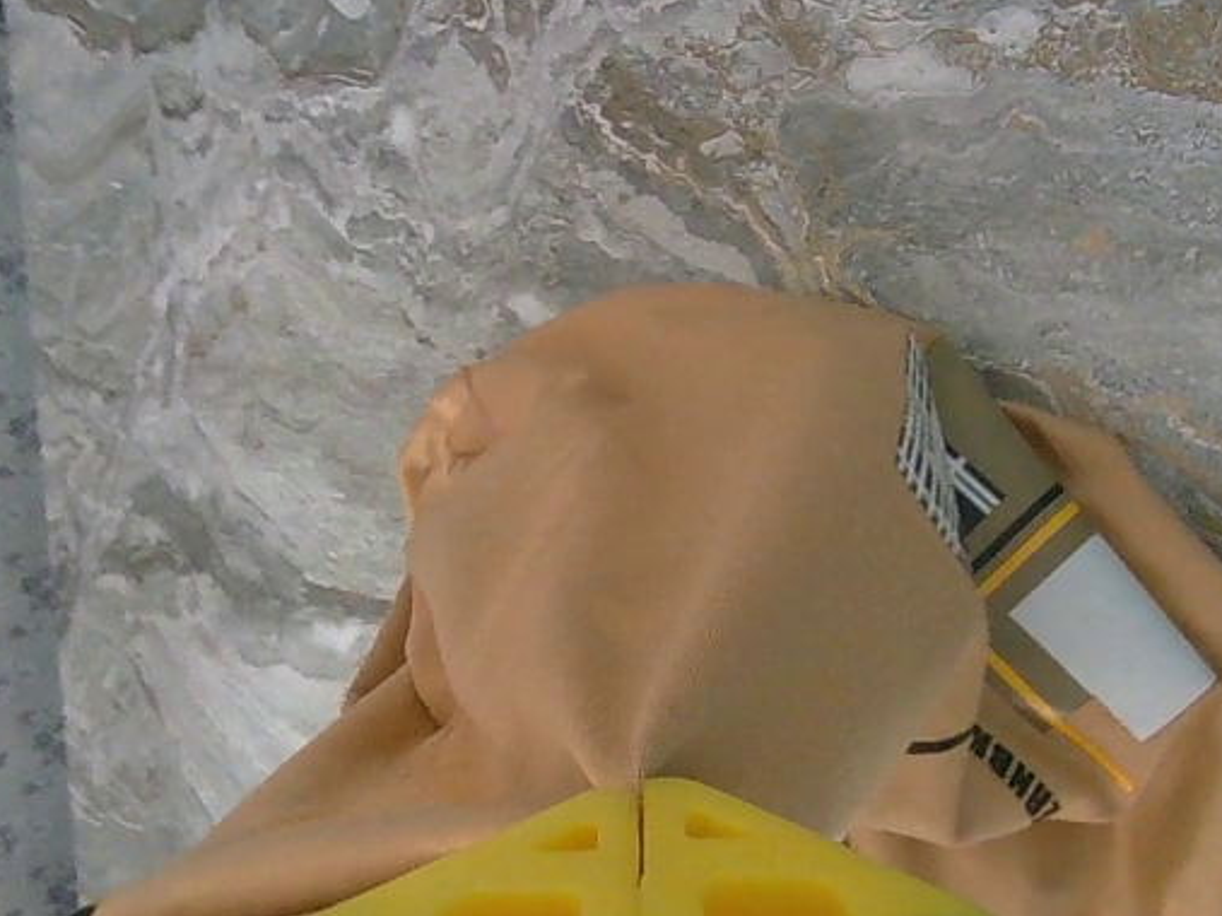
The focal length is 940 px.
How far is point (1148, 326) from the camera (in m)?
0.248
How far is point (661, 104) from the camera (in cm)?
32.8
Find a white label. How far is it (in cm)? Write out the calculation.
Position in the image: (1090, 613)
Opposite edges: (1054, 573), (1180, 709)
Apparent span = sqrt((1180 - 1054)**2 + (709 - 573)**2) = 185 px
True span ~ 4.3 cm
Depth = focal length * true span / apparent span = 940 * 4.3 / 185 = 21.8 cm
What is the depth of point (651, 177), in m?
0.333
